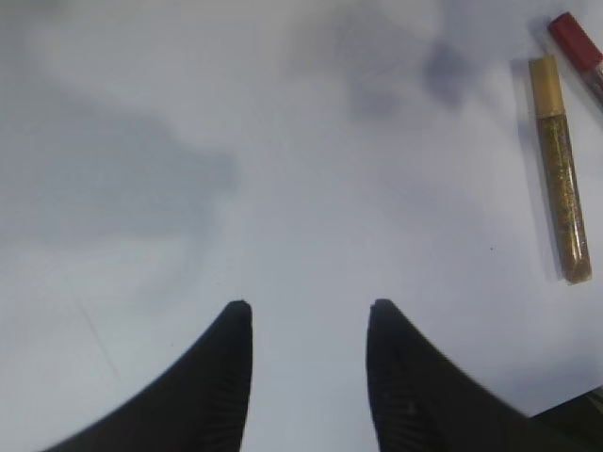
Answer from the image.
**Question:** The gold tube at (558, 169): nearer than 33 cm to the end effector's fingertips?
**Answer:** Yep.

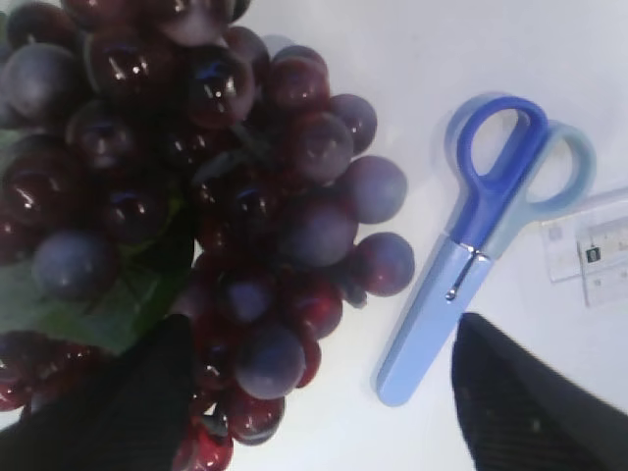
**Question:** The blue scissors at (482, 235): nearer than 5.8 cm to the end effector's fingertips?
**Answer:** Nope.

